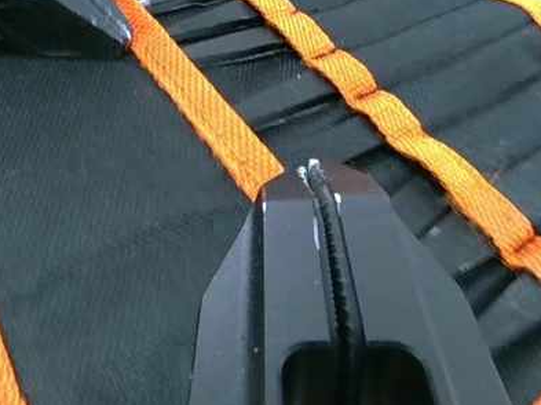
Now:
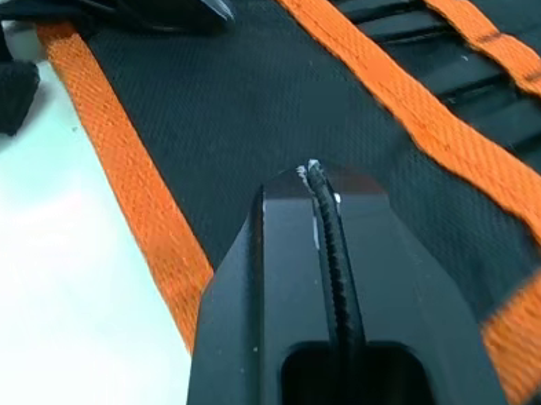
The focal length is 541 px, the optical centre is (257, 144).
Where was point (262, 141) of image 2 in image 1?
[80, 178]
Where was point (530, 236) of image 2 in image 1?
hidden
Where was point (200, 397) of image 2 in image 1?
on the gripper
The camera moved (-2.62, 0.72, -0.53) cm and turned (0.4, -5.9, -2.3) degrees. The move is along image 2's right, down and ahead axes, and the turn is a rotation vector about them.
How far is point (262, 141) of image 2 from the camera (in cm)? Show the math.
Match in image 1: (80, 178)
Lens distortion: small
With the camera's turn undone = (80, 178) rotated by (-0.4, 5.9, 2.3) degrees = (139, 175)
Parallax in x = 139 - 262 = -123 px
Pixels from centre = 139 - 257 = -118 px
Depth = (focal length * move right - pixels from centre * move ahead) / parallax = (541 * (-2.62) - (-118) * (-0.53)) / (-123) = (-1417.42 - 62.54) / (-123) = -1479.96 / (-123) = 12.0 cm
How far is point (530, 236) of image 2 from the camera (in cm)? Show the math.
Match in image 1: hidden, so can't triangulate
Depth ~ 9.8 cm
